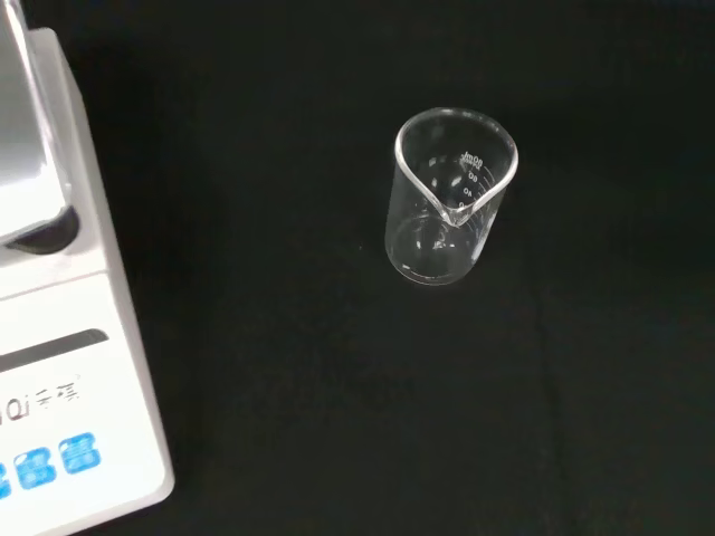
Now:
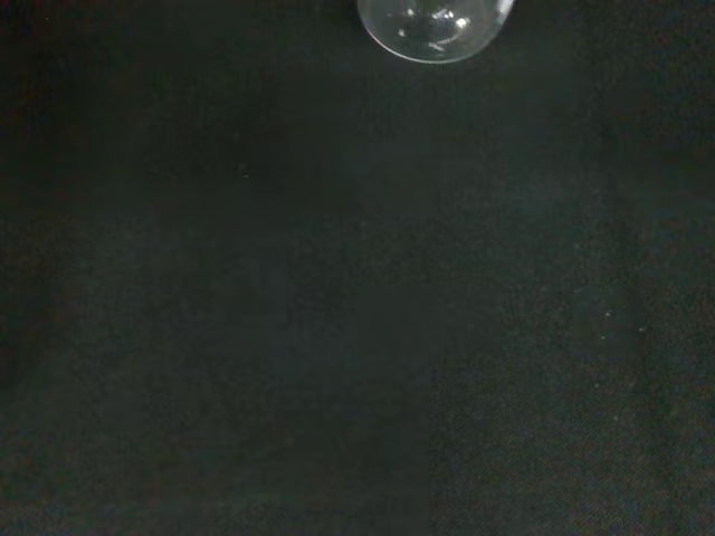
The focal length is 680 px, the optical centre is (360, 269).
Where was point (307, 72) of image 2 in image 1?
[355, 284]
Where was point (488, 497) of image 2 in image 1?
out of view
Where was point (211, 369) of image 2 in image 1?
[300, 473]
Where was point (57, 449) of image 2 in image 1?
[210, 522]
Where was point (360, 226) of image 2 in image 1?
[389, 383]
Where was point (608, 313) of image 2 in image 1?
[543, 441]
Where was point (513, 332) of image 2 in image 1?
[484, 453]
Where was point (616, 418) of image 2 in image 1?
[548, 508]
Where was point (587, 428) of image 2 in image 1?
[530, 514]
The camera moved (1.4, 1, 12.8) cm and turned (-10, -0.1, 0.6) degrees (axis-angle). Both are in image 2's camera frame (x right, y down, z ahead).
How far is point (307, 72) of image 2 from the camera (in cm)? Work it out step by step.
In image 1: (355, 284)
Lens distortion: small
Without the rotation = (355, 284) rotated by (10, 0.1, -0.6) degrees = (356, 165)
Parallax in y = 165 - 72 = 93 px
Pixels from centre = 165 - 269 = -104 px
Depth = (focal length × move down - pixels from centre × move ahead) / parallax = (680 × 1 - (-104) × 12.8) / 93 = (680 - (-1331.2)) / 93 = 2011.2 / 93 = 21.6 cm
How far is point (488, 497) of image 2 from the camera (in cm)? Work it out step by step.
In image 1: out of view, so can't triangulate
Depth by eye ≈ 17.4 cm
